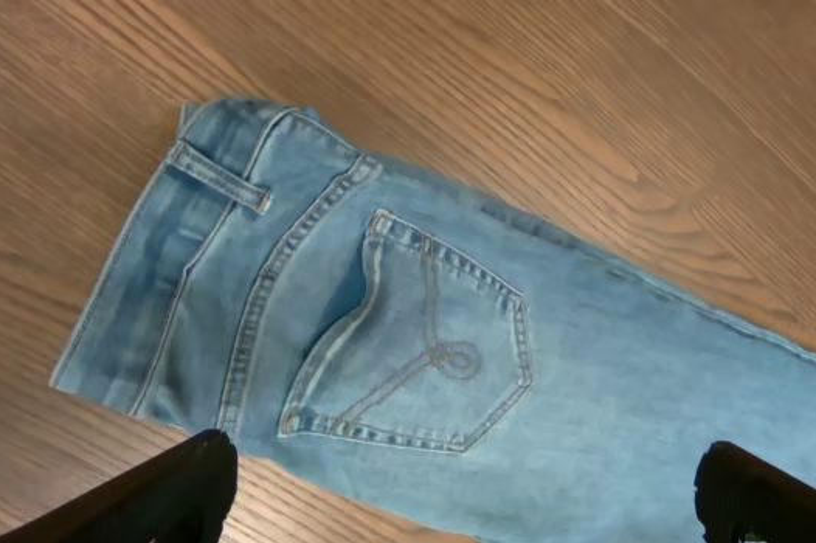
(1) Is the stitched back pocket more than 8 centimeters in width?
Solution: yes
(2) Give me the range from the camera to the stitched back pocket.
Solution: around 34.2 centimeters
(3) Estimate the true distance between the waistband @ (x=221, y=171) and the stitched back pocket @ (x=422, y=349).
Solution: around 16.9 centimeters
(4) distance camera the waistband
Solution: around 30.7 centimeters
